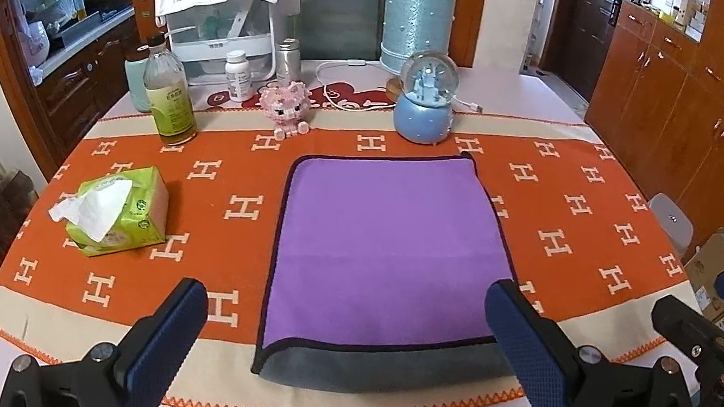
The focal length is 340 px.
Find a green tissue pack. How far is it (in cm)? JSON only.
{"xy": [141, 225], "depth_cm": 34.7}
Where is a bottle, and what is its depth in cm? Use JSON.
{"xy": [165, 80], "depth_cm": 45.8}
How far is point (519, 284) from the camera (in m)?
0.35
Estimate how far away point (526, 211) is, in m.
0.44
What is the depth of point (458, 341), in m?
0.30
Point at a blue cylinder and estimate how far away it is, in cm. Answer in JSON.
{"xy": [419, 7], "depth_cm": 51.0}
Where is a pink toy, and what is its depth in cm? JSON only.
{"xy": [285, 105], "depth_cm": 52.4}
